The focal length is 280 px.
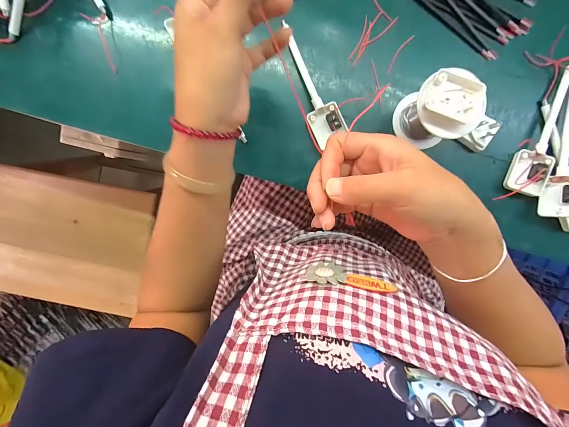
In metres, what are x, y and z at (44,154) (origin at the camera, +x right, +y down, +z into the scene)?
(-0.998, -0.246, 1.152)

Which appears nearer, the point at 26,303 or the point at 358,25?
the point at 358,25

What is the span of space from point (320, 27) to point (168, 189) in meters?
0.26

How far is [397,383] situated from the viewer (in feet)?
0.54

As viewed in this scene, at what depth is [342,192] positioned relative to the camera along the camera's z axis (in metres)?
0.21

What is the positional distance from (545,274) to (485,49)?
64.2cm

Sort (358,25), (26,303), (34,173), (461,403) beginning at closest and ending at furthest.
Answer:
(461,403) < (358,25) < (34,173) < (26,303)

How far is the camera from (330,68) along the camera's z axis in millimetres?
331

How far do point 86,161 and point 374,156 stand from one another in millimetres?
886

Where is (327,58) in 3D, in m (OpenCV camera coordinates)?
(0.051, -0.184, 0.330)

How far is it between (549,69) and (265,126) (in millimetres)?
341

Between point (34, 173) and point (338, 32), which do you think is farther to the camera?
point (34, 173)

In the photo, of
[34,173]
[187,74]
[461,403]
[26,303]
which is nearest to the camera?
[461,403]

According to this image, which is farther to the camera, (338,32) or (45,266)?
(45,266)

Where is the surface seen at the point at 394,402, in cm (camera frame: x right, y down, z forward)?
(6.2, 10.7, 15.7)

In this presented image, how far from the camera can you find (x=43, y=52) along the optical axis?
0.32 m

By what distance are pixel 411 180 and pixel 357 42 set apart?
22.5 cm

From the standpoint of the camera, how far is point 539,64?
1.073 feet

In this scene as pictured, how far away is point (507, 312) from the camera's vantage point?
247mm

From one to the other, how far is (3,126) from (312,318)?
1372 mm

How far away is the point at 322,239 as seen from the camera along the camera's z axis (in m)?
0.39

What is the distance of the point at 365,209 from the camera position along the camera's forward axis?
250 mm

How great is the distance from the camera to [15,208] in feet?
1.78
